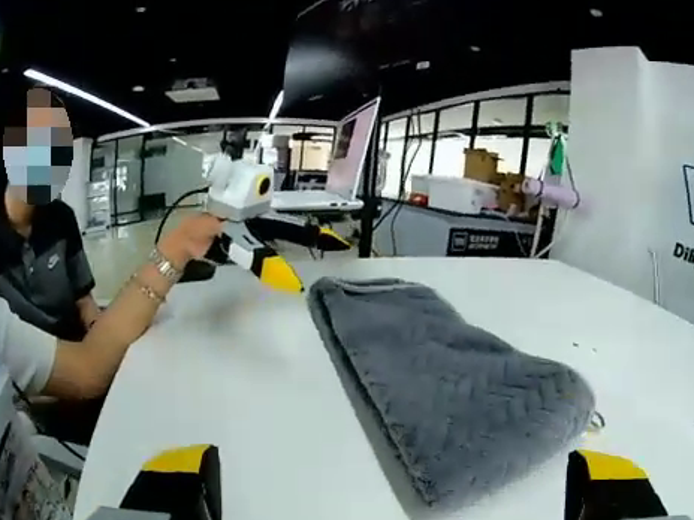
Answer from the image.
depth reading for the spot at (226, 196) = 36.2 centimetres
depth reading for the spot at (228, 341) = 35.0 centimetres
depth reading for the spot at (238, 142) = 297.5 centimetres
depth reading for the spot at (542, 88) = 302.8 centimetres
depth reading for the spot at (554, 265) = 92.2 centimetres
